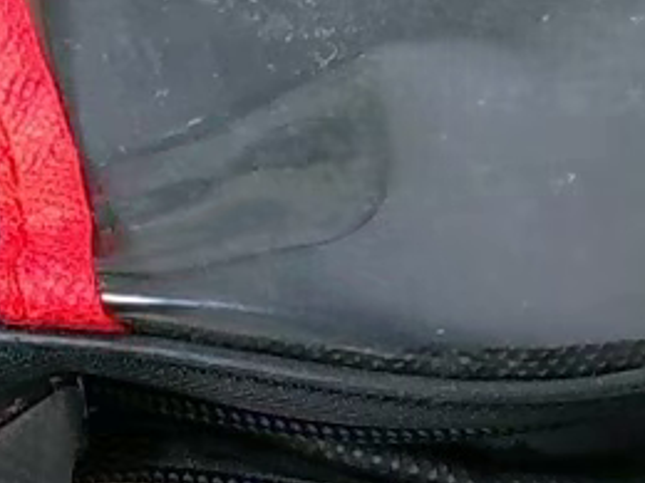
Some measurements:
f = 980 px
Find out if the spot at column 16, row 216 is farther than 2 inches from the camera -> Yep
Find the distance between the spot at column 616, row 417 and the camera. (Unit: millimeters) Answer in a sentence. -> The spot at column 616, row 417 appears at a camera distance of 97 millimeters.
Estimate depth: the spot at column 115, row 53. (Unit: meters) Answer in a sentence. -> The distance between the lens and the spot at column 115, row 53 is 0.115 meters.
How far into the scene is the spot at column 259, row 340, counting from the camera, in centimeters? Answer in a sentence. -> Relative to the camera, the spot at column 259, row 340 sits at a depth of 9.3 centimeters.
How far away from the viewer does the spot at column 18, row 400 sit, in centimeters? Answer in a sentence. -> In this image, the depth of the spot at column 18, row 400 is roughly 8.9 centimeters.
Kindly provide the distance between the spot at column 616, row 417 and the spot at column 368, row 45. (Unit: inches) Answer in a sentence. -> A string stretched from the spot at column 616, row 417 to the spot at column 368, row 45 would measure 2.0 inches.
